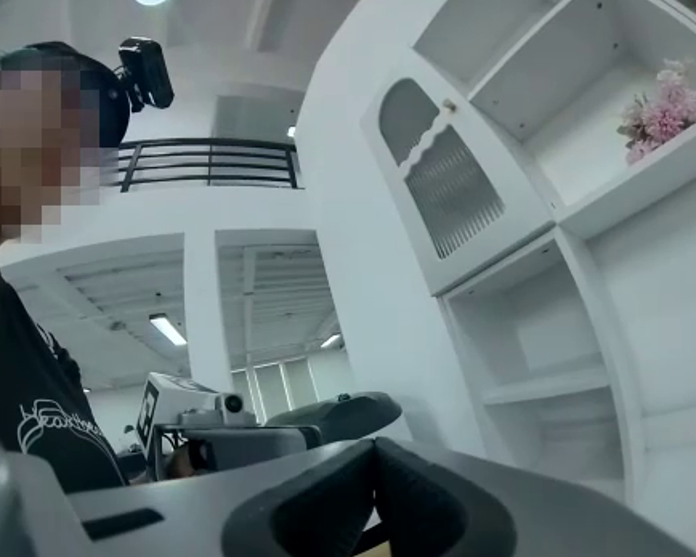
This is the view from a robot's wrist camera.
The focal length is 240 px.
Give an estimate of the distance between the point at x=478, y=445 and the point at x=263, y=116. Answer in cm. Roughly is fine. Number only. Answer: 433
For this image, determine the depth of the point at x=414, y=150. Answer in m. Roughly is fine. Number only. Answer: 0.56
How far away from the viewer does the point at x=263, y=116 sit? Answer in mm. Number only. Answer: 3288
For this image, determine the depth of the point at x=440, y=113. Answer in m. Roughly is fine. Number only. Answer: 0.47
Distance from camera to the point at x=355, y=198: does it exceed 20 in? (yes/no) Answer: Yes
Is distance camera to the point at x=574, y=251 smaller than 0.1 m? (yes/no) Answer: No
